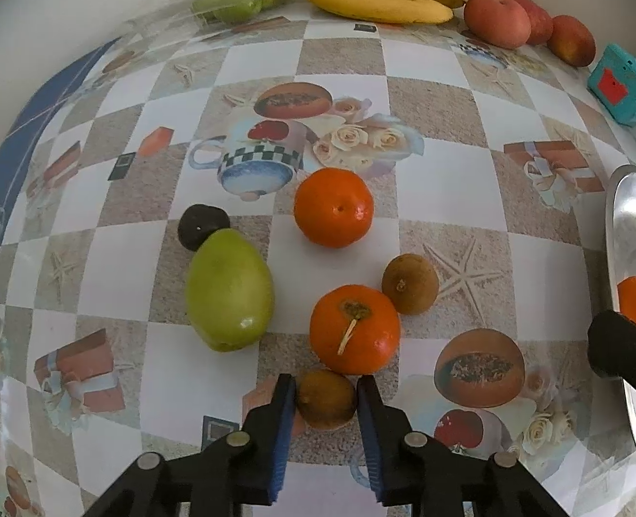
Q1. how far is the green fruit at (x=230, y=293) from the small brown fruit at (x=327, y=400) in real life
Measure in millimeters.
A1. approximately 57 millimeters

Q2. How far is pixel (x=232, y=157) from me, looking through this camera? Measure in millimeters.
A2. approximately 178 millimeters

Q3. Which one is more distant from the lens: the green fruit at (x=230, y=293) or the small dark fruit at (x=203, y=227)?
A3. the small dark fruit

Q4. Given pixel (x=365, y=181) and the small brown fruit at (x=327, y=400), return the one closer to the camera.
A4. the small brown fruit at (x=327, y=400)

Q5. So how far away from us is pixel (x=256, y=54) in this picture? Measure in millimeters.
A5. approximately 217 millimeters

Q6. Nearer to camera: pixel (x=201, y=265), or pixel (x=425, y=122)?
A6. pixel (x=201, y=265)

